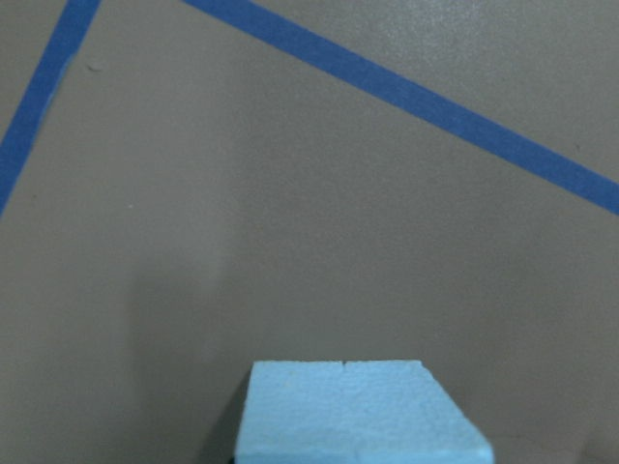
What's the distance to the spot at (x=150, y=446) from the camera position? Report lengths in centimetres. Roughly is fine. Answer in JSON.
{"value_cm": 16}
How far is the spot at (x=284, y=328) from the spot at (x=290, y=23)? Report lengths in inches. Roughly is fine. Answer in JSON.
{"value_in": 4}
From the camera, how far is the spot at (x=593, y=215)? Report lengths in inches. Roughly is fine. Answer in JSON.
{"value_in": 6}
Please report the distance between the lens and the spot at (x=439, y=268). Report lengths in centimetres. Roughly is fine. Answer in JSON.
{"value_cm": 16}
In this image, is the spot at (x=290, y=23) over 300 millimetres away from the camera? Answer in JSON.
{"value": false}
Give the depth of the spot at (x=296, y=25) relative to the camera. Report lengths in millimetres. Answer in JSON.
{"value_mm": 152}
